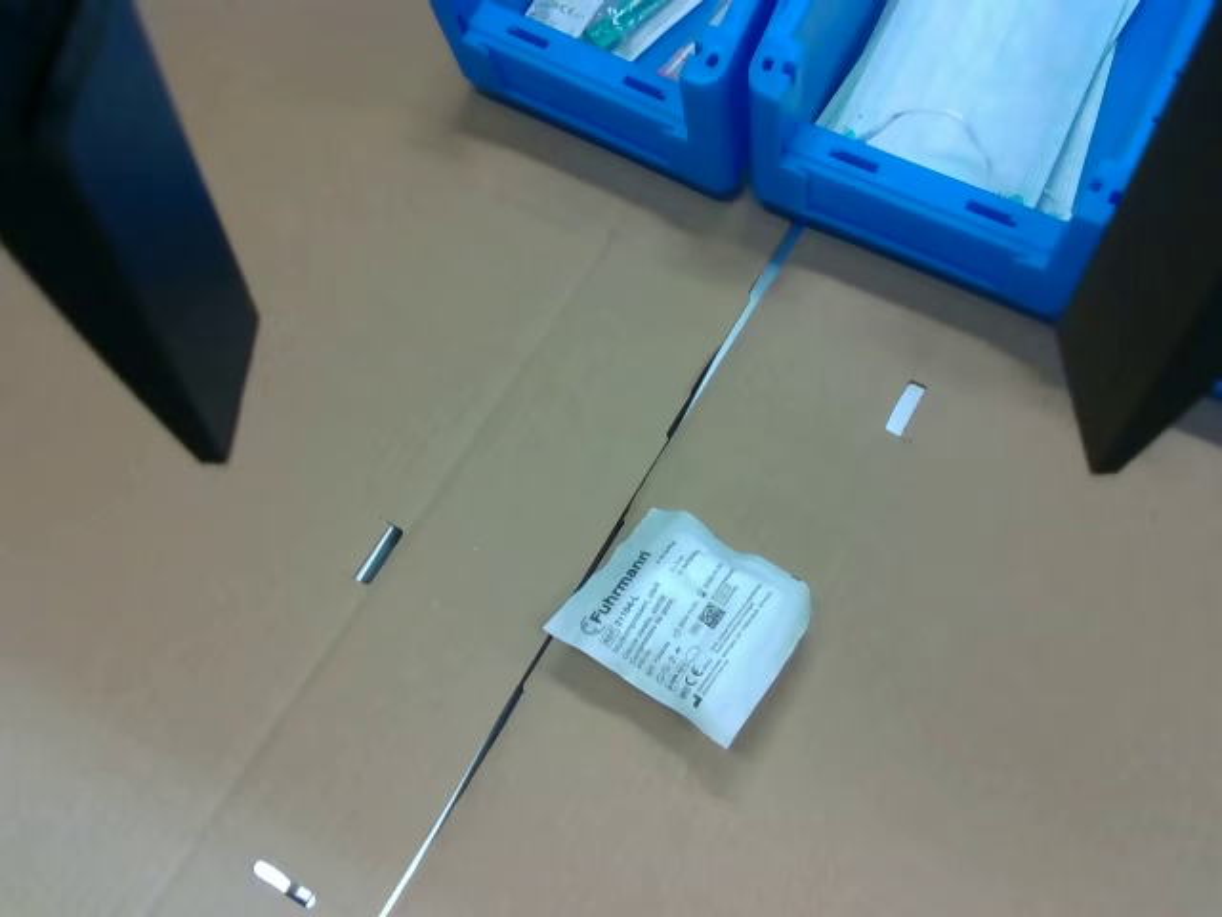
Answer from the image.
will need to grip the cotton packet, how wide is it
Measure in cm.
Probably around 8.0 centimetres.
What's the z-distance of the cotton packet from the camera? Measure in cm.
Close to 44.3 centimetres.
